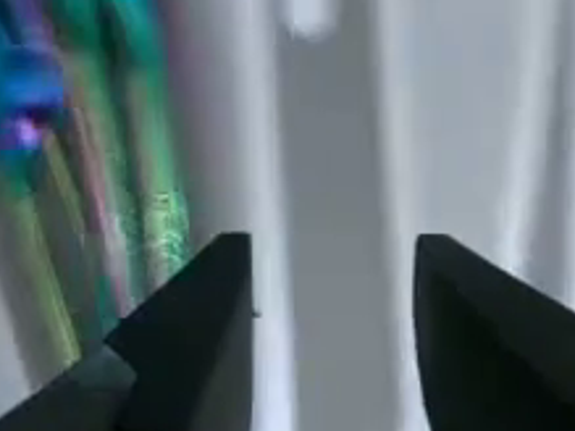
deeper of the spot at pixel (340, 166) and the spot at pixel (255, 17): spot at pixel (340, 166)
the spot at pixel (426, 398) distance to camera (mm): 102
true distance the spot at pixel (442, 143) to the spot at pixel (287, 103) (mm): 44
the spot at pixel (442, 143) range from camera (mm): 202
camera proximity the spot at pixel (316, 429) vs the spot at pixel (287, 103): spot at pixel (287, 103)
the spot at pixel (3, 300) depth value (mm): 161
